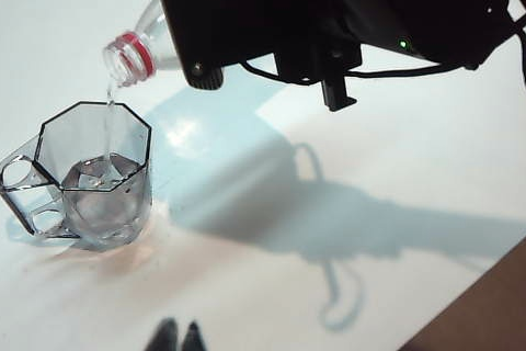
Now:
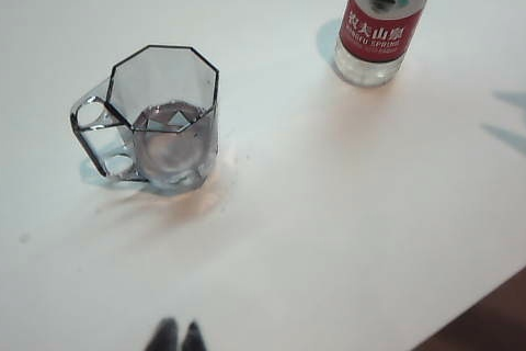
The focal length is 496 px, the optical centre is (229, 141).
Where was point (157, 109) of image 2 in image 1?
[89, 163]
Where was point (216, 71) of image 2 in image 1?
[149, 127]
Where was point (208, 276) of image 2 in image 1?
[142, 334]
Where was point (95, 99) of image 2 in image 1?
[23, 157]
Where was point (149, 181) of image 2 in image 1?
[80, 237]
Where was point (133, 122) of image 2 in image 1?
[63, 179]
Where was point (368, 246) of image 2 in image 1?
[300, 293]
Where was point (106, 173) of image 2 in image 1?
[34, 231]
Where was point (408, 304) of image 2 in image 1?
[338, 350]
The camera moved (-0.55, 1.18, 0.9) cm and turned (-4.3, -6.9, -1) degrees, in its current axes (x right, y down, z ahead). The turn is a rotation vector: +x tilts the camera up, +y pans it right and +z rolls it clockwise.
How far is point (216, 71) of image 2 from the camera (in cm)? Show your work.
Same point in image 1: (149, 127)
Lens distortion: small
Without the rotation = (149, 127) rotated by (4.3, 6.9, 1) degrees = (210, 89)
Parallax in y = 89 - 71 = 18 px
Pixels from centre = 89 - 141 = -52 px
Depth = (focal length × move down - pixels from centre × move ahead) / parallax = (496 × 1.18 - (-52) × 0.9) / 18 = (585.28 - (-46.8)) / 18 = 632.08 / 18 = 35.1 cm
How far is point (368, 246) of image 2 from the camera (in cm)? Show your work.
Same point in image 1: (300, 293)
Lens distortion: small
Without the rotation = (300, 293) rotated by (4.3, 6.9, 1) degrees = (358, 258)
Parallax in y = 258 - 246 = 12 px
Pixels from centre = 258 - 141 = 117 px
Depth = (focal length × move down - pixels from centre × move ahead) / parallax = (496 × 1.18 - 117 × 0.9) / 12 = (585.28 - 105.3) / 12 = 479.98 / 12 = 40.0 cm
